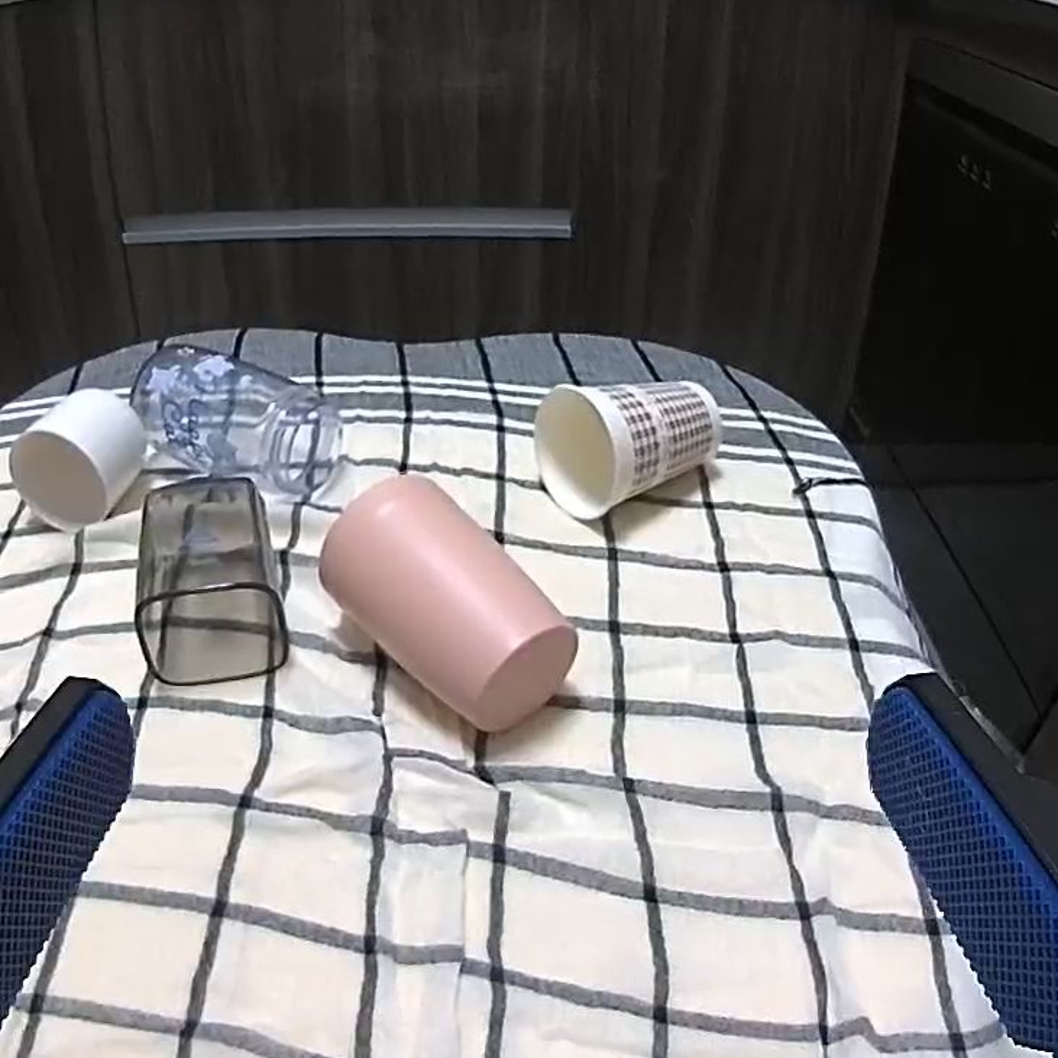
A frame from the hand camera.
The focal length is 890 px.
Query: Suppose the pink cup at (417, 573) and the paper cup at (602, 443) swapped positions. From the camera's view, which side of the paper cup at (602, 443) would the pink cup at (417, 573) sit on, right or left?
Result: right
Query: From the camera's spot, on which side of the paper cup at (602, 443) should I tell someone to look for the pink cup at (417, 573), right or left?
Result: left
